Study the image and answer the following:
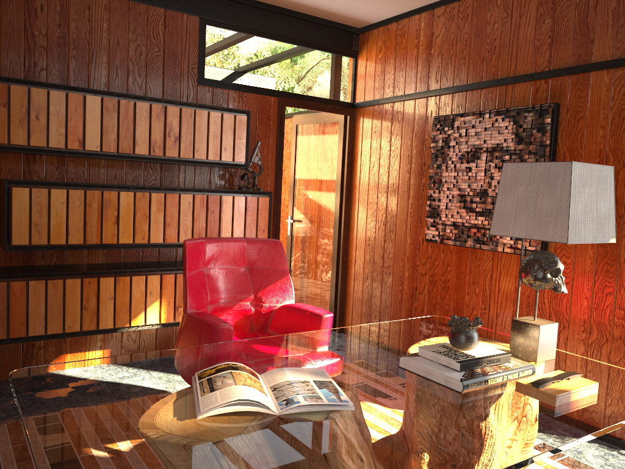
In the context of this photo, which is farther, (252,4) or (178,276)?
(252,4)

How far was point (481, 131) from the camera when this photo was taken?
339cm

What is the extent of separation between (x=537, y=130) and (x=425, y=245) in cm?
116

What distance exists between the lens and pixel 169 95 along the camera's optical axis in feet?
12.0

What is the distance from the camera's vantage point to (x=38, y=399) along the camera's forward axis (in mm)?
1449

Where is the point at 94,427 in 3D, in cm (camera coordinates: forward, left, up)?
(130, 52, -46)

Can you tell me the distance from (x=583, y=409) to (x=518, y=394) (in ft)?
0.59

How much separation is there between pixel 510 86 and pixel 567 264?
1.13 m

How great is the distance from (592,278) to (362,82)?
242 centimetres

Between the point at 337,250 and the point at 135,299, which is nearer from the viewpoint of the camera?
the point at 135,299

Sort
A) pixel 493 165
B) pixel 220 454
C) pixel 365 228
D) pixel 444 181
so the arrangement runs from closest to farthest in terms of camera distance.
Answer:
pixel 220 454 < pixel 493 165 < pixel 444 181 < pixel 365 228

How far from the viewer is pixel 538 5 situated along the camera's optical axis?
3.14 metres

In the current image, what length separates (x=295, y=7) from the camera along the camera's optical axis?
13.2ft

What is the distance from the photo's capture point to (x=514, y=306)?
129 inches

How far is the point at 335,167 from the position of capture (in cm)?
467

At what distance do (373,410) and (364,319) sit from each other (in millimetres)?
2990

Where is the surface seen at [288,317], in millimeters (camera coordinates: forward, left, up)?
(2716, 121, -415)

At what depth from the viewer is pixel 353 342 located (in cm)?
215

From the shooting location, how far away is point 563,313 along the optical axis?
302 centimetres

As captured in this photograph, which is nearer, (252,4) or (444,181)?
(444,181)

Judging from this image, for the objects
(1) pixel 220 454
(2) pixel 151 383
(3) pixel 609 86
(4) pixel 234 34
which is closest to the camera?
(1) pixel 220 454

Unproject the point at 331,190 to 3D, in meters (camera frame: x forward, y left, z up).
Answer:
(4.71, -0.16, 0.38)

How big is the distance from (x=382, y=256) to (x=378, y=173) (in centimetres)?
67
